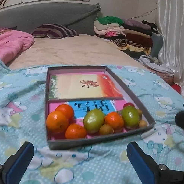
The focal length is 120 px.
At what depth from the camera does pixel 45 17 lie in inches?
59.66

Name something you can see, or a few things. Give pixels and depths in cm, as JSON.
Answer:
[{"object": "shallow box", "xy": [131, 98], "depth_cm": 31.9}]

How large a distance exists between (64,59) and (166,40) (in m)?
1.693

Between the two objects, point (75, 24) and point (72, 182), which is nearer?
point (72, 182)

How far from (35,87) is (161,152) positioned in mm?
366

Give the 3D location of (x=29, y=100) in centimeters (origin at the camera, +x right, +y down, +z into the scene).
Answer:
(-15.6, 1.8, 26.4)

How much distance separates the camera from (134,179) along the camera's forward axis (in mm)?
144

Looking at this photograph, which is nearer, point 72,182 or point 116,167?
point 72,182

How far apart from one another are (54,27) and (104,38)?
2.366ft

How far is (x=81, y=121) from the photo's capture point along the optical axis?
0.240m

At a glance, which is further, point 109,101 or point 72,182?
point 109,101

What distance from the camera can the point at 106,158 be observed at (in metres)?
0.173

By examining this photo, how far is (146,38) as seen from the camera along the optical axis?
157.1 cm

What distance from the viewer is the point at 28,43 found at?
858mm

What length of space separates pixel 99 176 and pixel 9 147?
0.526 feet

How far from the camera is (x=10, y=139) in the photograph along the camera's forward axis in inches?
6.60

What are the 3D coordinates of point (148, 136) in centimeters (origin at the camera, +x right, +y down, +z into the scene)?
(12.6, 9.2, 21.9)

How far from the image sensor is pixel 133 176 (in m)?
0.149
